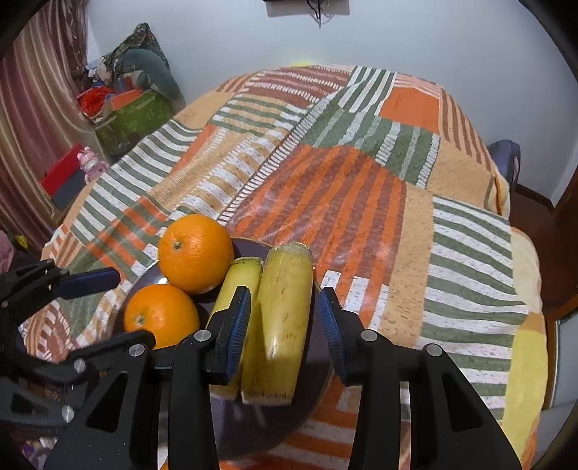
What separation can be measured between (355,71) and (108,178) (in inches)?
22.78

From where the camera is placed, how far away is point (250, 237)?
0.219 meters

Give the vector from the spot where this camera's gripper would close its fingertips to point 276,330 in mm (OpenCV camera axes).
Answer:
(-5, 16, -7)

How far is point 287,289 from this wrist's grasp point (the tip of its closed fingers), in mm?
9

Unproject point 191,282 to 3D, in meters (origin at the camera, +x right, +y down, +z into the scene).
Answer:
(-0.070, 0.032, 0.159)

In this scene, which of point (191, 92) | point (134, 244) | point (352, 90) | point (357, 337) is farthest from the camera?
point (191, 92)

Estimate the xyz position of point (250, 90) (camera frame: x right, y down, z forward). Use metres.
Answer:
(-0.066, -0.309, 0.383)

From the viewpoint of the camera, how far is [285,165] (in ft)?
0.914

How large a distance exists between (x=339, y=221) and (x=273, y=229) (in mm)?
66

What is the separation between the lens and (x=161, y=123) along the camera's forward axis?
1239 mm

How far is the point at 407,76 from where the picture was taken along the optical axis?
1.292 ft

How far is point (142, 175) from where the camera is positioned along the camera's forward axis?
1.036 ft

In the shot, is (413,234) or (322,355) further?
(413,234)

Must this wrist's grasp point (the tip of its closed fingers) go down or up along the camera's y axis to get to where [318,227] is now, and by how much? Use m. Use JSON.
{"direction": "up", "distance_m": 0.048}

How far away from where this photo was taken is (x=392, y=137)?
0.892ft

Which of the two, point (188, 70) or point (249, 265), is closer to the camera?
point (249, 265)

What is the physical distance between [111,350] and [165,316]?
53 mm

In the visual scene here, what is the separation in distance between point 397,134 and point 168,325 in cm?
36.3

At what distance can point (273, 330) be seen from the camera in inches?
4.82

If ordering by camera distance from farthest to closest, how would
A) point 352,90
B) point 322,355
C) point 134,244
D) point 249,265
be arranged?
point 352,90, point 134,244, point 249,265, point 322,355

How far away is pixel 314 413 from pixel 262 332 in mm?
72

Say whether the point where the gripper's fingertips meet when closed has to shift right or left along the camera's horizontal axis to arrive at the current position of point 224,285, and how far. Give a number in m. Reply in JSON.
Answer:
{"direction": "left", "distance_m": 0.045}

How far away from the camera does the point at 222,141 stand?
0.352m

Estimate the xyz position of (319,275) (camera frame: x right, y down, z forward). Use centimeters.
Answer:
(3.1, 3.0, 18.5)

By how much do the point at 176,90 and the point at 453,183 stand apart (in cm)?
160.2

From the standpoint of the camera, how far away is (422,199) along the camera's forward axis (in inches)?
8.52

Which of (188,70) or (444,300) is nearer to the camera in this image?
(444,300)
